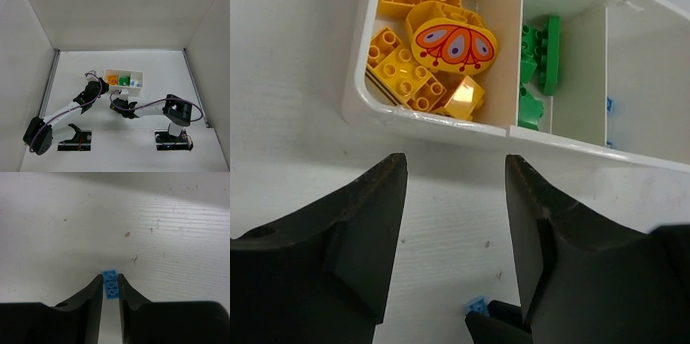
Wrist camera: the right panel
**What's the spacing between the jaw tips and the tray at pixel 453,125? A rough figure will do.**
2 in away.

